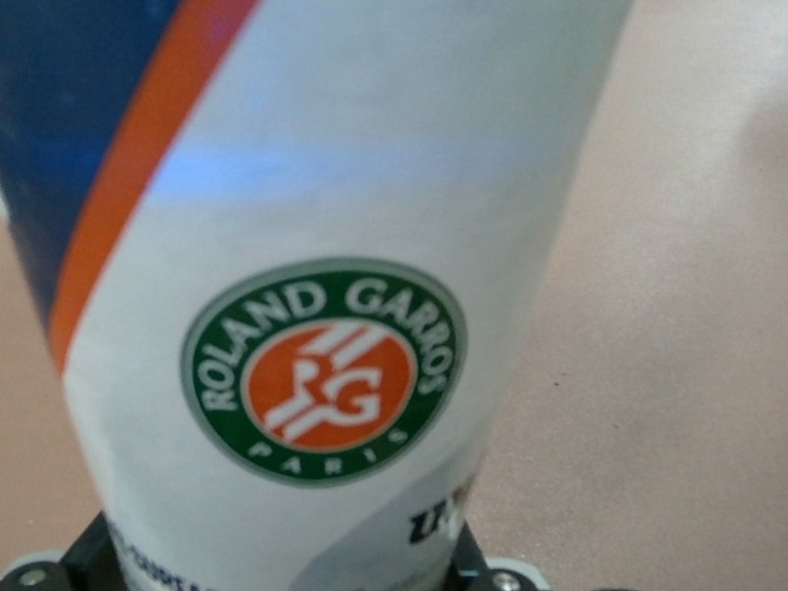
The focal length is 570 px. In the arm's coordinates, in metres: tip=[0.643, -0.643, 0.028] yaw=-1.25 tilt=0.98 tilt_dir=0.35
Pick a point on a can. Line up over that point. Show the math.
Can: at (283, 180)
Spot straight below the gripper: (296, 586)
Gap right in the image ≈ 0.014 m, after correcting for the viewing angle (in raw pixels, the point is left of the landing spot)
Gap up in the image ≈ -0.040 m, after correcting for the viewing angle (in raw pixels, the point is above the landing spot)
Image right, in the arm's axes = (cos(yaw), sin(yaw)) = (cos(-1.25), sin(-1.25)) = (0.315, -0.949)
Image up, in the arm's axes = (-sin(yaw), cos(yaw)) = (0.949, 0.315)
Move = gap right · image right + gap up · image up = 0.014 · (0.315, -0.949) + (-0.040) · (0.949, 0.315) = (-0.034, -0.026) m
New position = tip + move = (0.643, -0.643) + (-0.034, -0.026) = (0.609, -0.669) m
Distance to move = √((-0.034)² + (-0.026)²) = 0.043 m
Lined up to begin with (within 0.02 m)? 0.043 ≥ 0.02, so no
